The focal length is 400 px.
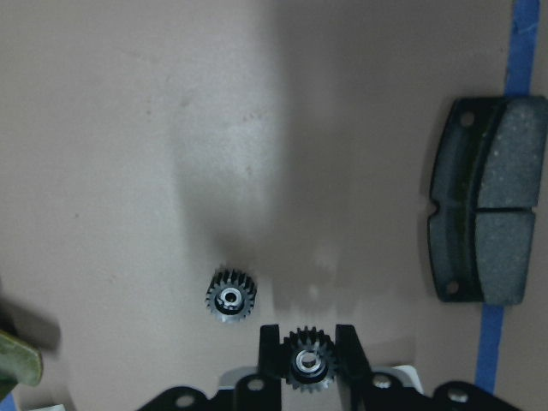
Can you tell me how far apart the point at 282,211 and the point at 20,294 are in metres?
0.131

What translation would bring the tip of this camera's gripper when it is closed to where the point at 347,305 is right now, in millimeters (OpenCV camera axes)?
(21, -12, 25)

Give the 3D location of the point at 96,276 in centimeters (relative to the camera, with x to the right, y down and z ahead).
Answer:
(-8.4, 3.2, 18.5)

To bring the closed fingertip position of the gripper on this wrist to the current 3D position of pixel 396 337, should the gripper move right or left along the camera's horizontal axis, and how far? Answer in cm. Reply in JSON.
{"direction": "right", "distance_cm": 4.5}

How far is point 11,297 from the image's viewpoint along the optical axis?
0.620 feet

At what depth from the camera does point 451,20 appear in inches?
5.96

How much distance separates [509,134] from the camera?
153mm

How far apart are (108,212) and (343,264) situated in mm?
108

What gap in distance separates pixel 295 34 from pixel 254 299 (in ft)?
0.376

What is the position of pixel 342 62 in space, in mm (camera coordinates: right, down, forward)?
(26, -57, 156)

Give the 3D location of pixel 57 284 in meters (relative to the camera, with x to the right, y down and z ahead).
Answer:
(-0.103, 0.036, 0.186)

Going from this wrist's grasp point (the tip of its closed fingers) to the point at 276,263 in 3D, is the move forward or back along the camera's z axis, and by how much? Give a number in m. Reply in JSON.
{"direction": "forward", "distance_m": 0.020}

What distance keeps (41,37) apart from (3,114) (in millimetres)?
36

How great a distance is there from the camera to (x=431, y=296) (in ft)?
0.601

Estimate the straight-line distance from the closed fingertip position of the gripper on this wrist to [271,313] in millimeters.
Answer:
32

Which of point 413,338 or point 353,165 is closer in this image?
point 353,165

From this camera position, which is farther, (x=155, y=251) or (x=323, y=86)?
(x=155, y=251)

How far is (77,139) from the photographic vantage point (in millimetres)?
167

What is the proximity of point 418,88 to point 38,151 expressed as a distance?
0.160 m

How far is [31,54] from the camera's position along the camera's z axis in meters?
0.158

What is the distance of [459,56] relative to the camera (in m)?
0.155

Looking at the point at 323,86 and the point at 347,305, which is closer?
the point at 323,86

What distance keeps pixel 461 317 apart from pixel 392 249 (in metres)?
0.048

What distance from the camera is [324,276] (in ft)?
0.597

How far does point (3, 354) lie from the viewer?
0.184 meters
